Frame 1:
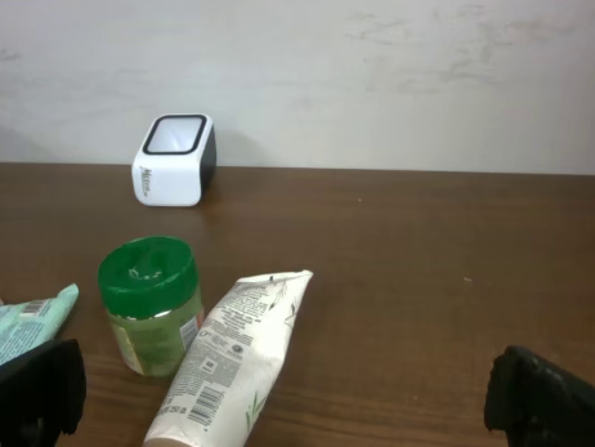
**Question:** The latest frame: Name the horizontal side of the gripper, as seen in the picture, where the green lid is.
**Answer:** Left.

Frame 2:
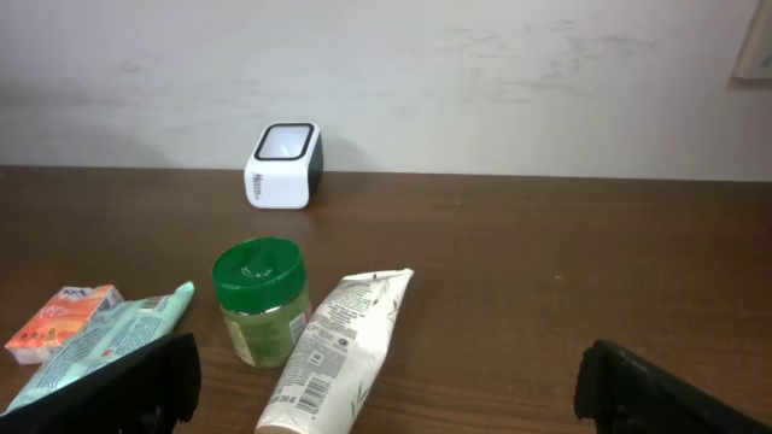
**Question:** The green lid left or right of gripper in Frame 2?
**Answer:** Left.

